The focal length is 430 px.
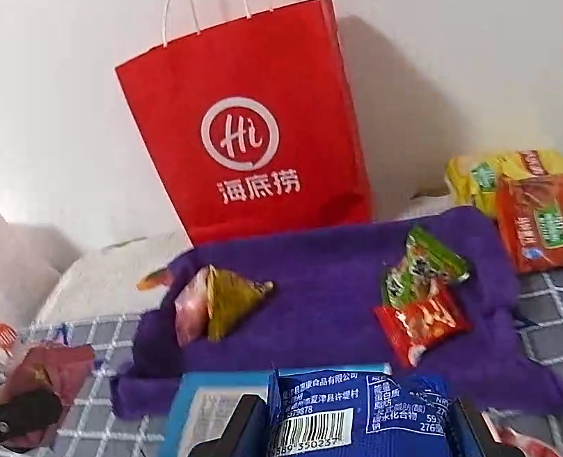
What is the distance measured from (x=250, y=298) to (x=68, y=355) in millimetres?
227

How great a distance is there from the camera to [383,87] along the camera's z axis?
1.685ft

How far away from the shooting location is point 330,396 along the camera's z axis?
10.4cm

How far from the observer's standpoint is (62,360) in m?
0.213

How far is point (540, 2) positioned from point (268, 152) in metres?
0.388

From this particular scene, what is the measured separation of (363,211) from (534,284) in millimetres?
206

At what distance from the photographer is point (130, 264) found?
61.4 cm

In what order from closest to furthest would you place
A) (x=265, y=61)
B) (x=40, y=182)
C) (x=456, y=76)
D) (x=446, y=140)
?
(x=265, y=61) < (x=456, y=76) < (x=446, y=140) < (x=40, y=182)

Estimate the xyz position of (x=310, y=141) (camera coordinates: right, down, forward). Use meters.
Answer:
(0.027, -0.090, 0.437)

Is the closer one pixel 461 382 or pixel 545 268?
pixel 461 382

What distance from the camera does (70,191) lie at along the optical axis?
2.144 feet

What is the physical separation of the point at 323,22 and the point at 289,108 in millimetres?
94

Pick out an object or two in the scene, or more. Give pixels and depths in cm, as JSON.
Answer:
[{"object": "yellow chip bag", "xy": [495, 171], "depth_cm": 44.2}, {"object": "blue snack packet", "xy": [356, 444], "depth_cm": 8.8}]

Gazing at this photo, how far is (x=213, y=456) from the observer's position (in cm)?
8.4

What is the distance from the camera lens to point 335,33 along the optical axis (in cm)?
41.8

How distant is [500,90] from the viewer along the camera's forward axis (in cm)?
48.5

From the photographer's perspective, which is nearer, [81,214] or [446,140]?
[446,140]

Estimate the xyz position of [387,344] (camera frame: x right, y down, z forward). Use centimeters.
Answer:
(8.8, 9.7, 34.2)
